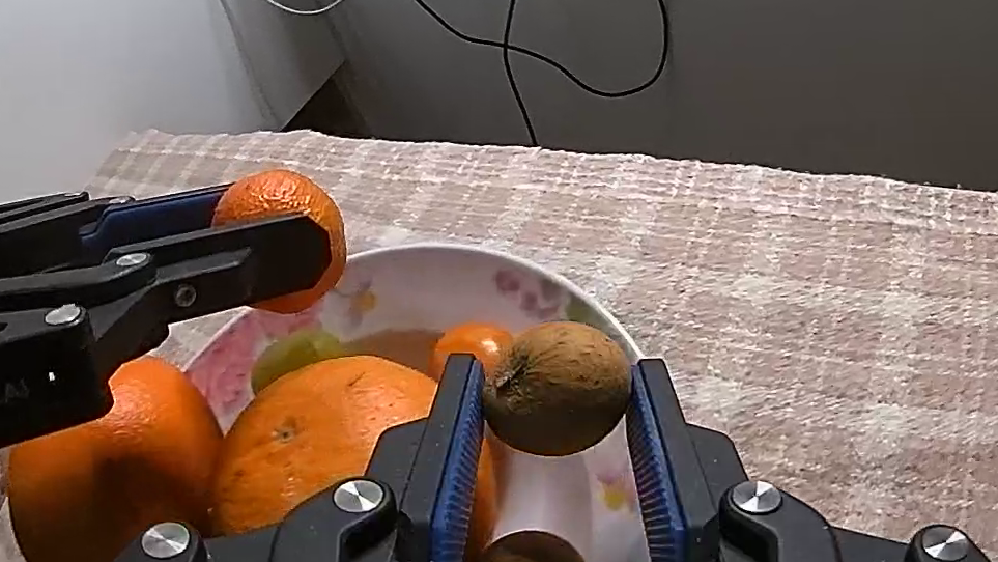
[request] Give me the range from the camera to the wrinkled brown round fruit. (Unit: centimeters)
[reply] Somewhere near 10.7 centimetres.
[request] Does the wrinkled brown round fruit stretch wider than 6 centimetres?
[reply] No.
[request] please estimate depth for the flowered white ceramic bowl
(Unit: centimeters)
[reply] Approximately 17.6 centimetres.
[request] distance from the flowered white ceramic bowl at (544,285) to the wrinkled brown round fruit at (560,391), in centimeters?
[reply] roughly 6.9 centimetres
